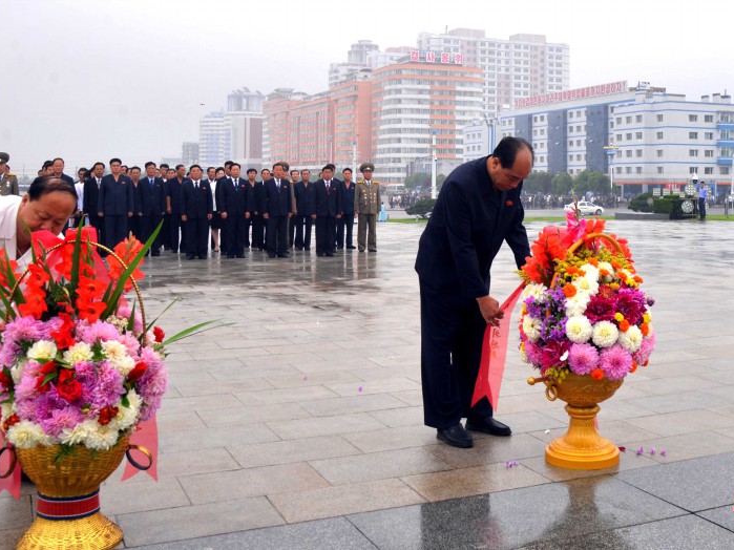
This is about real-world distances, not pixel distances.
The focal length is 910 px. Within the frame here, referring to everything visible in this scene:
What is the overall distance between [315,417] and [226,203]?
45.9 feet

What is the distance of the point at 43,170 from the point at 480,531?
15.4m

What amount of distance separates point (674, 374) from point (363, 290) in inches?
251

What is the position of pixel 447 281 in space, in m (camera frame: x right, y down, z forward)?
(0.45, 0.04, 5.09)

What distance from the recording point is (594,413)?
476cm

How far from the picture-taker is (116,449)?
11.5 ft

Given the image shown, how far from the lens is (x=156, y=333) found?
3.73 metres

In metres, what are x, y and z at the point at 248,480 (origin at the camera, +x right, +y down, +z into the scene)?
(-0.58, 1.01, 4.48)

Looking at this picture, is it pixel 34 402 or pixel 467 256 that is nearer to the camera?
pixel 34 402

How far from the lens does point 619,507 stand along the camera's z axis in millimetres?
4031

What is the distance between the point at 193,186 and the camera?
759 inches

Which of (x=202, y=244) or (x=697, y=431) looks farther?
(x=202, y=244)

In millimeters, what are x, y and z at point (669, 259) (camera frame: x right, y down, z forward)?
(6079, -306, 18031)

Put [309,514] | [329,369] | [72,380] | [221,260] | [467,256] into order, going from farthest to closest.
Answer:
1. [221,260]
2. [329,369]
3. [467,256]
4. [309,514]
5. [72,380]

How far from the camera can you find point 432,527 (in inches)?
151

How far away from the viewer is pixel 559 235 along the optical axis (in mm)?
4817

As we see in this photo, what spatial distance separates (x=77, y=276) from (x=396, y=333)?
5686mm

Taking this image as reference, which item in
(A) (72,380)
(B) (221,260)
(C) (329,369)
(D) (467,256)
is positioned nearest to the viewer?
(A) (72,380)

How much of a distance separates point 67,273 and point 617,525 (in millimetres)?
2472

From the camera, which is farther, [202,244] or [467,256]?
[202,244]

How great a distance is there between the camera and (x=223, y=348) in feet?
26.9

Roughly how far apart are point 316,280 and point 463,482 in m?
9.99

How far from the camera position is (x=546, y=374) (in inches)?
183
